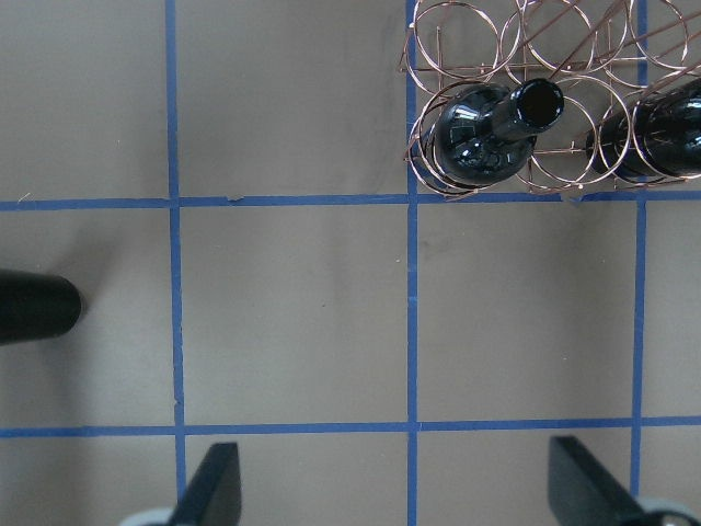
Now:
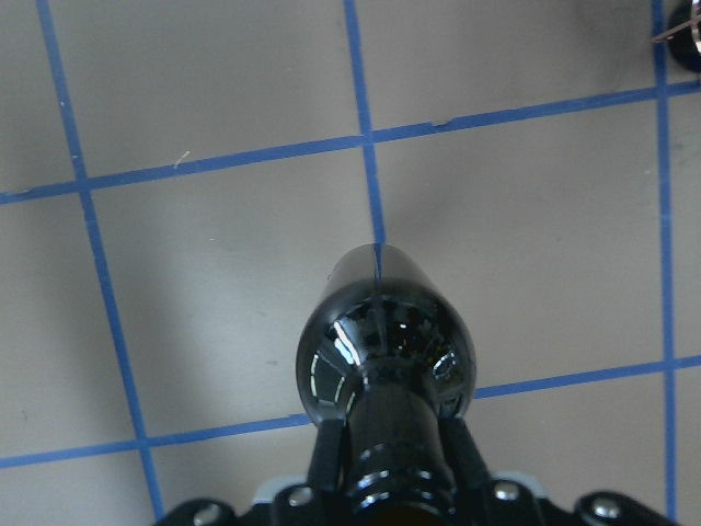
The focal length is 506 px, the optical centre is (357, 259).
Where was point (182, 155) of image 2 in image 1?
[24, 194]
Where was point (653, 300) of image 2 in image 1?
[399, 368]
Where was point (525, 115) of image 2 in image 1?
[302, 202]
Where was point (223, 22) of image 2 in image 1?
[73, 99]
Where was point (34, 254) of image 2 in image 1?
out of view
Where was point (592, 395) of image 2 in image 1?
[343, 444]
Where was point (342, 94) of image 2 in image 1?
[158, 166]
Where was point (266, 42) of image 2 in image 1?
[104, 118]
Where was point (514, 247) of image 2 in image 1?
[286, 306]
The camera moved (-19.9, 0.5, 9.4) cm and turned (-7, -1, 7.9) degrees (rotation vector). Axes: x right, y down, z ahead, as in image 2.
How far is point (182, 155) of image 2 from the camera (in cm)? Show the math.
Same point in image 1: (24, 194)
Lens distortion: small
With the camera's turn undone = (24, 194) rotated by (7, 1, -7.9) degrees = (21, 178)
Parallax in x = 21 - 182 = -161 px
Pixels from centre = 21 - 357 = -336 px
Depth = (focal length * move right - pixels from centre * move ahead) / parallax = (506 * (-19.9) - (-336) * 9.4) / (-161) = (-10069.4 - (-3158.4)) / (-161) = -6911 / (-161) = 42.9 cm
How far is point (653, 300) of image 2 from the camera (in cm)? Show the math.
Same point in image 1: (399, 368)
Lens distortion: small
With the camera's turn undone = (399, 368) rotated by (7, 1, -7.9) degrees = (417, 298)
Parallax in x = 417 - 653 = -236 px
Pixels from centre = 417 - 357 = 60 px
Depth = (focal length * move right - pixels from centre * move ahead) / parallax = (506 * (-19.9) - 60 * 9.4) / (-236) = (-10069.4 - 564) / (-236) = -10633.4 / (-236) = 45.1 cm
